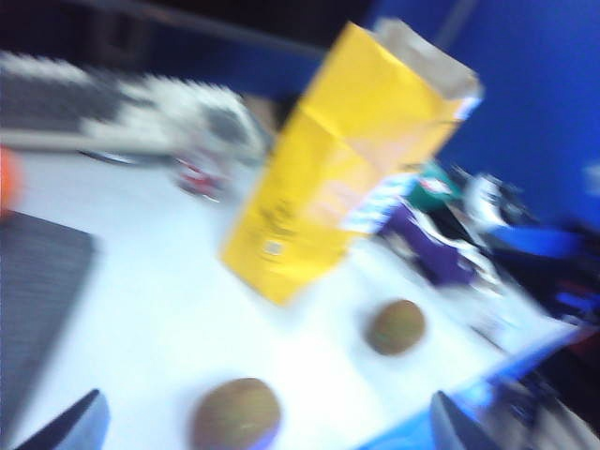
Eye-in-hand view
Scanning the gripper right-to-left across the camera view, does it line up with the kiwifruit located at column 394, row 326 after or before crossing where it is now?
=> Before.
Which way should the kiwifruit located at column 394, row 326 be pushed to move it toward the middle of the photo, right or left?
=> Left.
